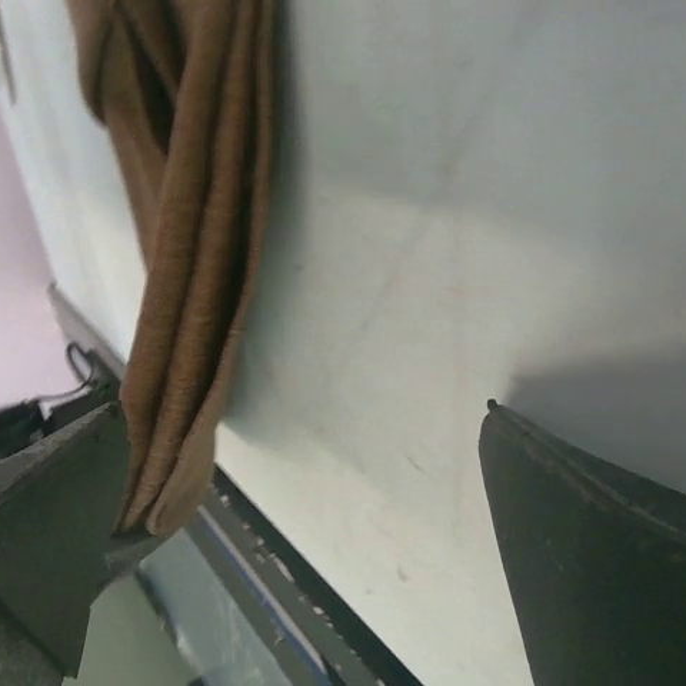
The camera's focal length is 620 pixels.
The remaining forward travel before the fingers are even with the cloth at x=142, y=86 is 13.7 cm.
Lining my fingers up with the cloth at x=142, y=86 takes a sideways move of 6.0 cm to the left.
